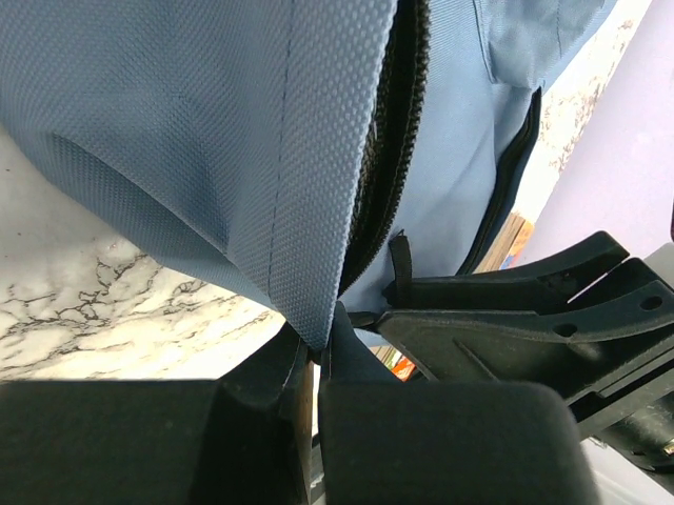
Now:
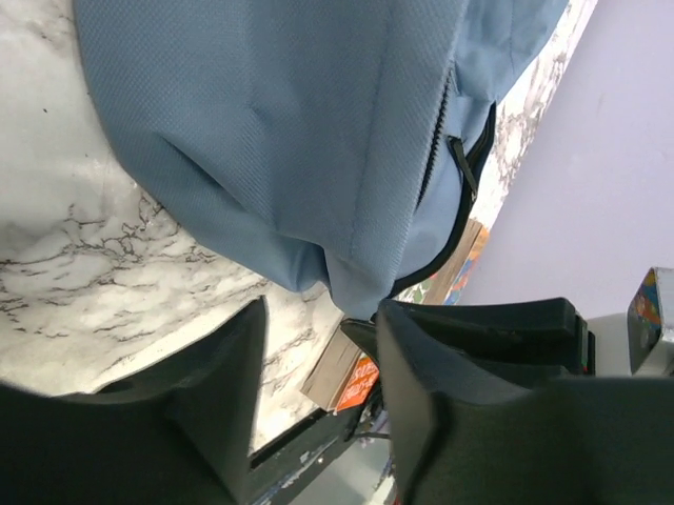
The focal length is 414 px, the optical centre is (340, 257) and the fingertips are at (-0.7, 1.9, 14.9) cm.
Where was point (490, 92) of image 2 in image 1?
[531, 77]
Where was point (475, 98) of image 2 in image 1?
[513, 85]
